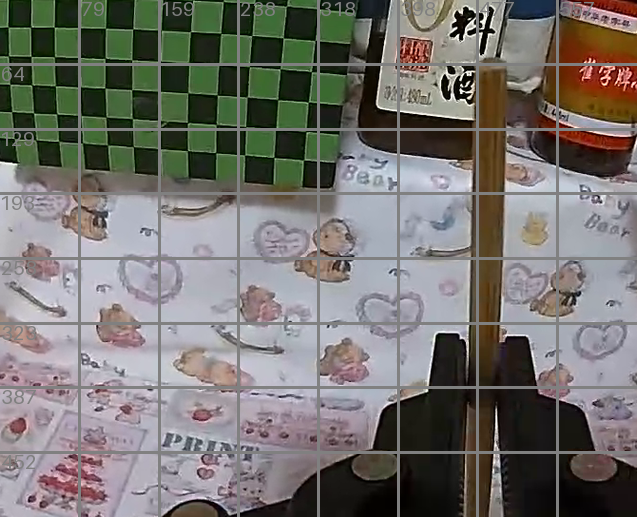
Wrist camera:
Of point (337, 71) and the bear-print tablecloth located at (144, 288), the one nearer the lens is point (337, 71).
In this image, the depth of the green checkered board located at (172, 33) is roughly 9.0 inches.
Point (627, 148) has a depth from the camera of 11.9 inches.
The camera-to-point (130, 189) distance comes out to 11.4 inches.
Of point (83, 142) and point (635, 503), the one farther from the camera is point (83, 142).
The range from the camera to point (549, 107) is 12.1 inches.
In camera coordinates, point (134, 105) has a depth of 9.7 inches.
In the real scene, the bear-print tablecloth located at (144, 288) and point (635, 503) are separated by 11.3 inches, point to point.
